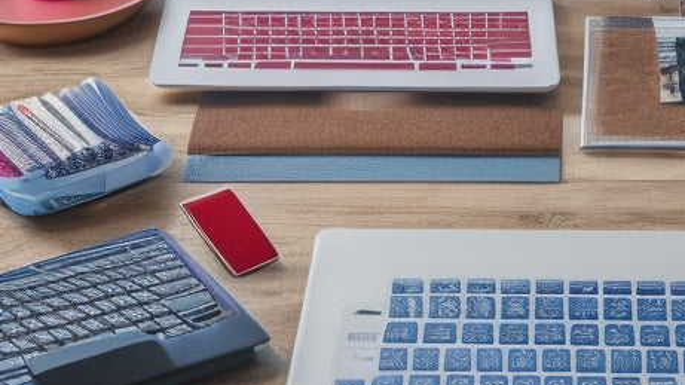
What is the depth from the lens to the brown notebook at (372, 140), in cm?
131.6
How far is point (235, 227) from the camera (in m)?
1.17
